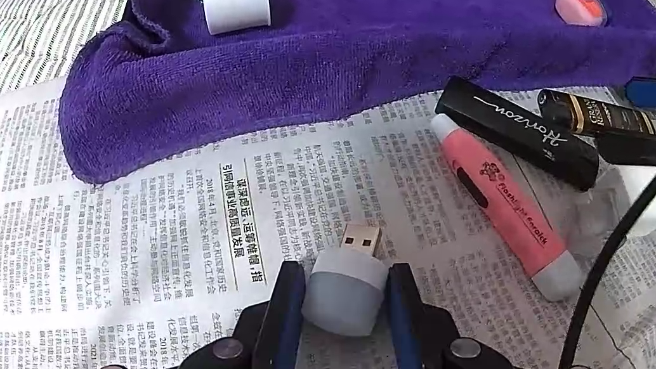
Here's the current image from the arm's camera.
Where would the striped cover @ 34,26 land, top or bottom, once the image is given a quarter-turn clockwise?
Answer: Top
Swinging the camera right or left: which one points it more away from the striped cover @ 34,26?
Answer: Right
